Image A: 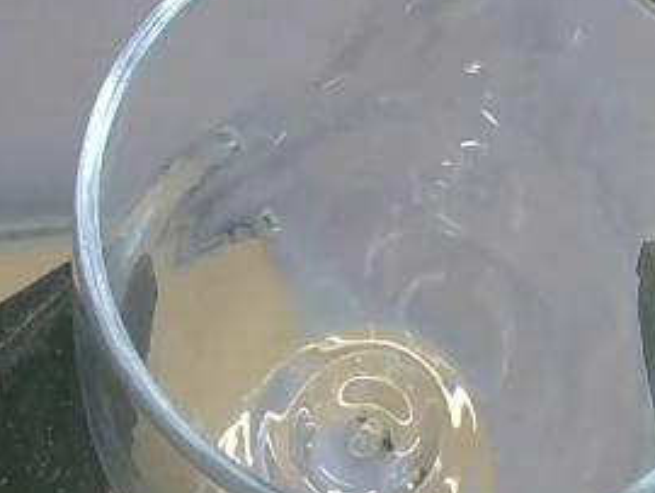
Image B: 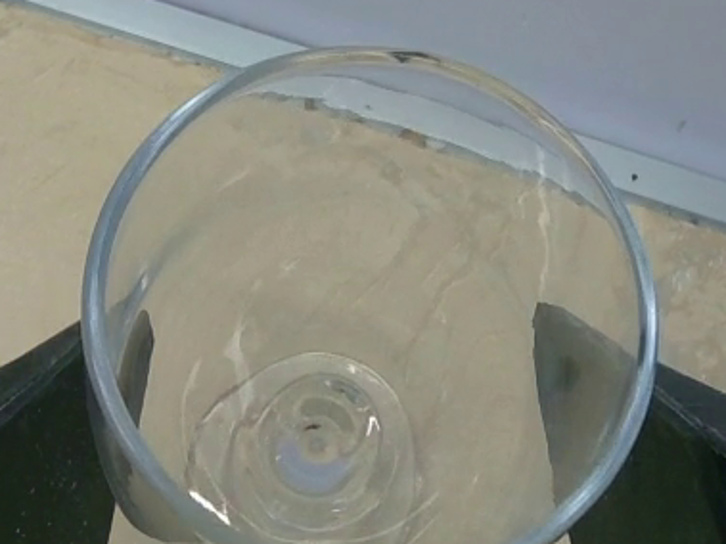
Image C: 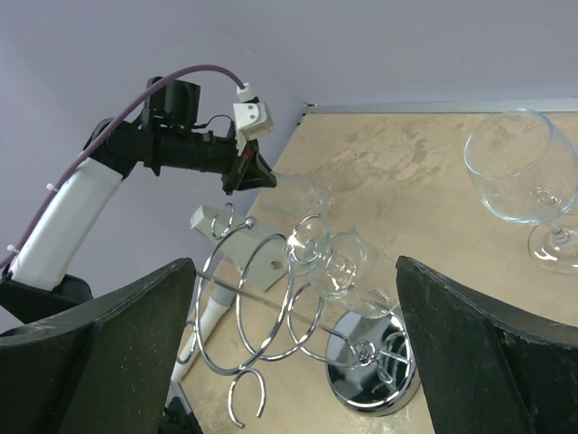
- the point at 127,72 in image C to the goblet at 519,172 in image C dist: 74.3 cm
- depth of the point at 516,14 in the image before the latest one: 29.2 cm
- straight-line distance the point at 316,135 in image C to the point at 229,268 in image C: 37.6 cm
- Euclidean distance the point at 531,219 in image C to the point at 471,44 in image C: 30.6 cm
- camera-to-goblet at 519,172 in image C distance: 26.2 cm
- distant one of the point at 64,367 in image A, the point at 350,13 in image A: the point at 350,13 in image A
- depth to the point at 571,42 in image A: 14.5 cm
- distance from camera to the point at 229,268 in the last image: 84.6 cm
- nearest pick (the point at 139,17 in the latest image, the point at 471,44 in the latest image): the point at 471,44 in the latest image
